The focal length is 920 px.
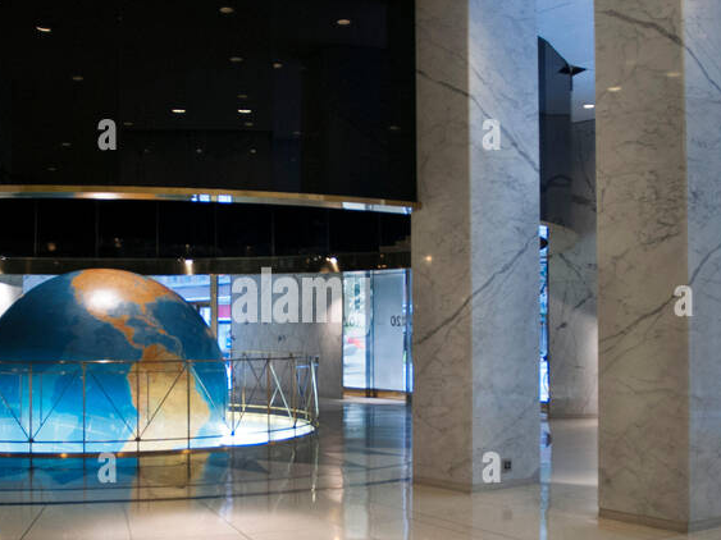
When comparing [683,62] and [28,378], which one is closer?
[683,62]

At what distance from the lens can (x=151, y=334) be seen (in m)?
10.6

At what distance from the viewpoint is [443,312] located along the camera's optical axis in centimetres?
863

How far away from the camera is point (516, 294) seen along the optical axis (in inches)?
344

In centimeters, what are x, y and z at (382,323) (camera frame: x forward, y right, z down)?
(2175, 49, 130)

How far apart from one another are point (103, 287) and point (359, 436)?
3888 millimetres

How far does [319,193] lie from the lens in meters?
8.53

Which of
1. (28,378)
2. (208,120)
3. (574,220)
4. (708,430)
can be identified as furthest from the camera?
(574,220)

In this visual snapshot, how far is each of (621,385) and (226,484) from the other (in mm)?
3498

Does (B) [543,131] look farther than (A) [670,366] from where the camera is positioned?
Yes

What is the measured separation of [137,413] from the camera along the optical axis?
1029 centimetres

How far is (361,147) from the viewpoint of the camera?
8.80 meters

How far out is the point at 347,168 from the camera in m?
8.71

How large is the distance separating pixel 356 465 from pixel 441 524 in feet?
9.79

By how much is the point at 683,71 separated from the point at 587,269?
9.61m

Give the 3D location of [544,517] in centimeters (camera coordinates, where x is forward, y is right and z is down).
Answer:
(700, 141, 191)

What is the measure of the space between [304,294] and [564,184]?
30.4ft

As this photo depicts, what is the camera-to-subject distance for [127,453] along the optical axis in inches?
383

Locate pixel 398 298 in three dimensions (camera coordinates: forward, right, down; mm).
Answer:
(21516, 865, 722)

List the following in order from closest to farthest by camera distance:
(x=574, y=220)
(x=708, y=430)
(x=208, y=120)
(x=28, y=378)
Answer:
(x=708, y=430)
(x=208, y=120)
(x=28, y=378)
(x=574, y=220)

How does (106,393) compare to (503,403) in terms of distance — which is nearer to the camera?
(503,403)

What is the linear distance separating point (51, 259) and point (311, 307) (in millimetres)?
7289

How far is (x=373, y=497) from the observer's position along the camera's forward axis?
7.71 m
